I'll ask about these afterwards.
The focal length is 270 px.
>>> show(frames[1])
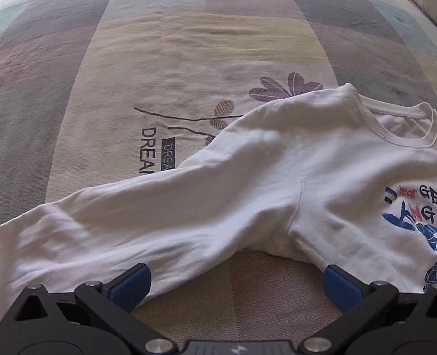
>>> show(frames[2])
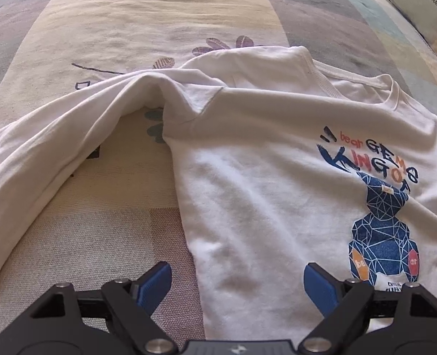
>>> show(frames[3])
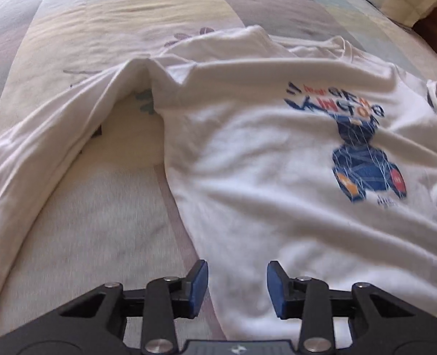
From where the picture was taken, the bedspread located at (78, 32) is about 32.4 centimeters away.
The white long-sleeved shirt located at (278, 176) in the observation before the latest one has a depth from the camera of 23.0 centimeters.
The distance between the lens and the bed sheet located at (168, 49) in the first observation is 33.4 centimeters.
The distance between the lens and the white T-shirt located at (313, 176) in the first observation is 26.1 centimeters.
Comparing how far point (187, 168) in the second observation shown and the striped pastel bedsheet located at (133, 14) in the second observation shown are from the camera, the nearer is point (187, 168) in the second observation shown.
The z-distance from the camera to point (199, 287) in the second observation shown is 17.7 centimeters.
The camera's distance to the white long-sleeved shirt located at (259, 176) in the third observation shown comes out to 23.6 centimeters.
